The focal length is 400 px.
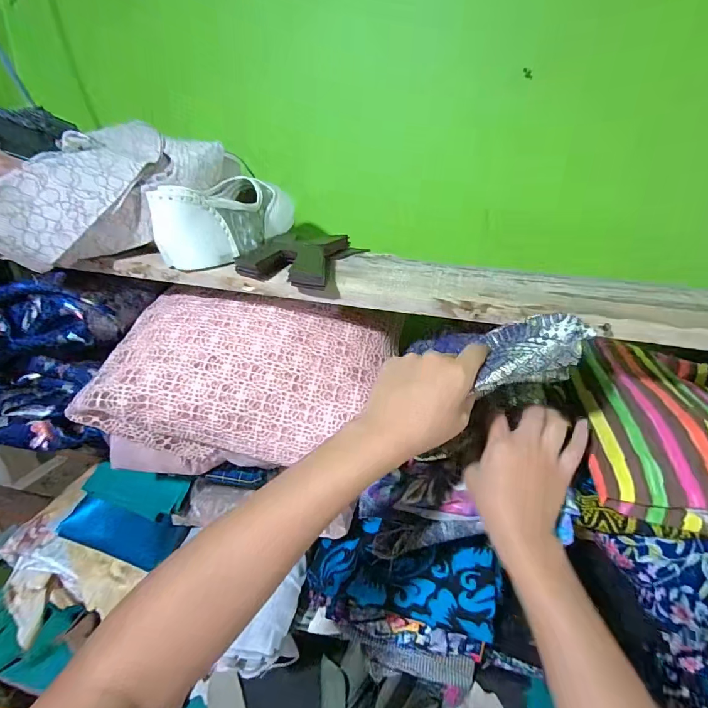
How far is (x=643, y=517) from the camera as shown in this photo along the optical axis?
1.128 feet

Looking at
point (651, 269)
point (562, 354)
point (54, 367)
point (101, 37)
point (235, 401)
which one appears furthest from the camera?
point (101, 37)

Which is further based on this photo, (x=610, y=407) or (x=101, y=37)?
(x=101, y=37)

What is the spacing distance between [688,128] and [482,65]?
14.07 inches

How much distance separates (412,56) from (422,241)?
12.86 inches

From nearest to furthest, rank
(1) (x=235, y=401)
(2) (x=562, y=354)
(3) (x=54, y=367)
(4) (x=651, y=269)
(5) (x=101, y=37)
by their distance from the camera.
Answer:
(2) (x=562, y=354) → (1) (x=235, y=401) → (3) (x=54, y=367) → (4) (x=651, y=269) → (5) (x=101, y=37)

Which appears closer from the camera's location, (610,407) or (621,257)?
(610,407)

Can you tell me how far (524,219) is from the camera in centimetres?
78.3

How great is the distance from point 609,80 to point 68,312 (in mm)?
885

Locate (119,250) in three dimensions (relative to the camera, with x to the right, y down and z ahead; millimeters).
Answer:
(-255, -113, 431)

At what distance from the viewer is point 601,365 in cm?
46.3

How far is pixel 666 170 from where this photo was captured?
63.9 cm

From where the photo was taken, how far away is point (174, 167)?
463 millimetres

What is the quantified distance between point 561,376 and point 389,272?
0.21m

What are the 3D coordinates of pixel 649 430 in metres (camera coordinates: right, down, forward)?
(0.281, 0.072, 0.375)

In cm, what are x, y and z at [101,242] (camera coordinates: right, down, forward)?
(-26.3, -11.6, 41.1)

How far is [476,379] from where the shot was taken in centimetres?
30.2

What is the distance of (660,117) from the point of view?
25.03 inches

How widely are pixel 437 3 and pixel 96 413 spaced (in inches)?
33.07

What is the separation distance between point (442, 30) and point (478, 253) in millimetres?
401

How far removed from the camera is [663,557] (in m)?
0.35

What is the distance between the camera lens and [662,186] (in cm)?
64.4

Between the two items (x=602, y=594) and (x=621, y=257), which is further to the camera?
(x=621, y=257)
